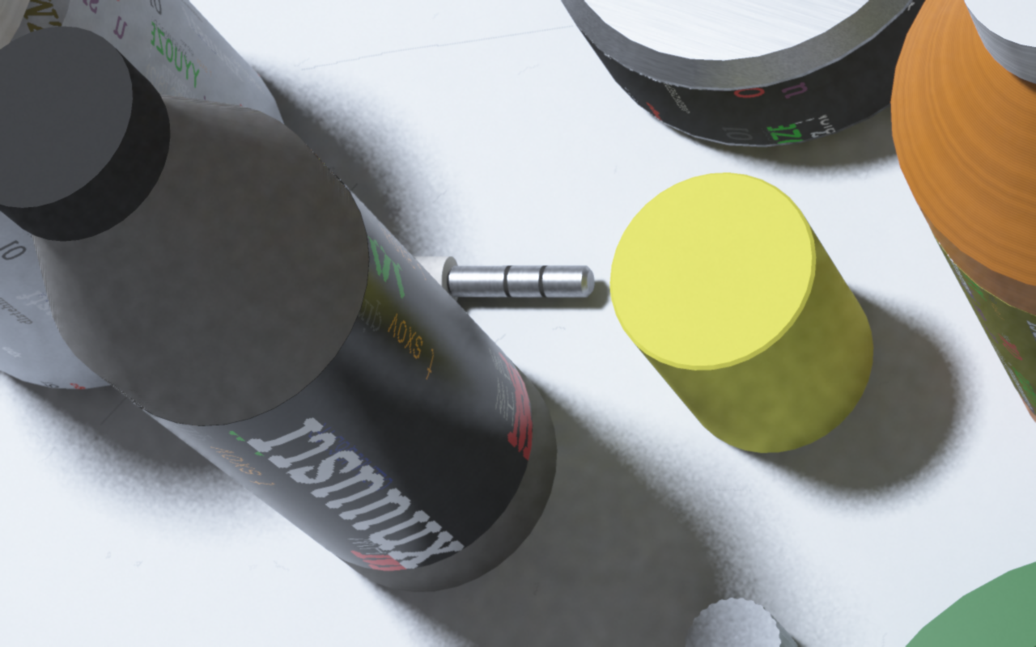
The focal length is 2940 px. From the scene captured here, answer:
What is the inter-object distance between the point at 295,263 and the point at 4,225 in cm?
9.6

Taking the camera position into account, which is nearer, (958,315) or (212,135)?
(212,135)

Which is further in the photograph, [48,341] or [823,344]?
[48,341]

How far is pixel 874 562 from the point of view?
21.58 inches

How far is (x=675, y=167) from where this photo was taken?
0.593 m

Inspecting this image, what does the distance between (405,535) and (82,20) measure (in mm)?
112

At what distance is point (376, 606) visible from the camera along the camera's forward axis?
57.9 centimetres

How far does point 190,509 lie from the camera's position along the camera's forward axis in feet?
1.973

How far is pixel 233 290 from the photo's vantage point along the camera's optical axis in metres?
0.465

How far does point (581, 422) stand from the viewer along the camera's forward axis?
0.579m

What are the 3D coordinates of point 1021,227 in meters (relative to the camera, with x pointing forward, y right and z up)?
(0.444, 0.076, 0.014)

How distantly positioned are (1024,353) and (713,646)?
8.7 cm

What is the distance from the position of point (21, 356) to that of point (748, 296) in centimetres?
16.1

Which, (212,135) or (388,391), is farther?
(388,391)

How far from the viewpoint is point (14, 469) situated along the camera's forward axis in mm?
619

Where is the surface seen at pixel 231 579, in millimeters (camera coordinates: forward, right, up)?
(592, -58, -52)

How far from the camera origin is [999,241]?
1.468 ft
